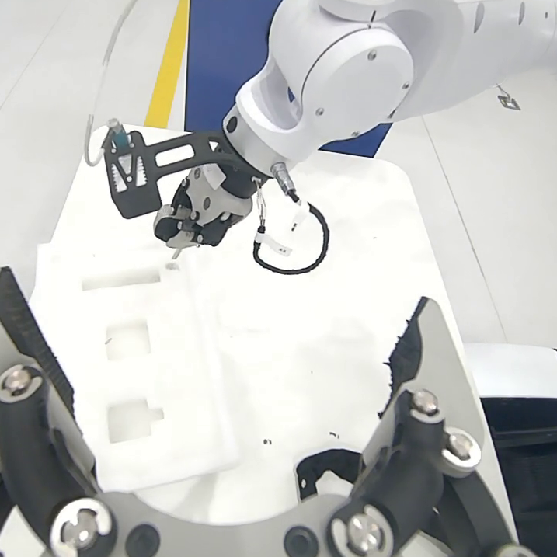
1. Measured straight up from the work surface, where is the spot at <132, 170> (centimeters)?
Its height is 24.5 cm.
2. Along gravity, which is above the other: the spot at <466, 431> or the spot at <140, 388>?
The spot at <466, 431> is higher.
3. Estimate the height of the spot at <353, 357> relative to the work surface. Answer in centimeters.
It's 0.0 cm up.
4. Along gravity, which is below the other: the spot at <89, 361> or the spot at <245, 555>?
It's the spot at <89, 361>.
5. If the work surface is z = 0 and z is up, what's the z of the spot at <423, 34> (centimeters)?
It's 35.3 cm up.
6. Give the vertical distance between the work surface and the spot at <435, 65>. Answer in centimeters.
It's 33.8 cm up.
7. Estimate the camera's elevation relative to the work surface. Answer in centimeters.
It's 44.1 cm up.
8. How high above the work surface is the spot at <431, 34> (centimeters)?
Its height is 35.5 cm.
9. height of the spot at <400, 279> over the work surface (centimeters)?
It's 0.0 cm up.
